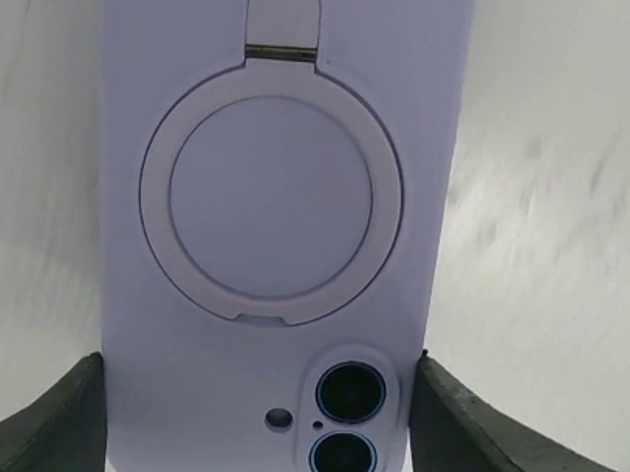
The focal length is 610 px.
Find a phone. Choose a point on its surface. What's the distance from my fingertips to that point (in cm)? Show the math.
Where the fingertips would meet: pixel (268, 370), depth ≈ 14.9 cm
Phone: pixel (287, 54), depth ≈ 10.8 cm
Forward = object depth − fingertip depth = 10.8 − 14.9 = -4.1 cm
Right of the fingertips ≈ 0.4 cm
Down from the fingertips ≈ -6.1 cm
Distance = √(forward² + right² + down²) = √((-4.1)² + 0.4² + (-6.1)²) = 7.4 cm
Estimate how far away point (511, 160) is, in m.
0.153
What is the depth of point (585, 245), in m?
0.165
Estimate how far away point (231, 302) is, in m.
0.124
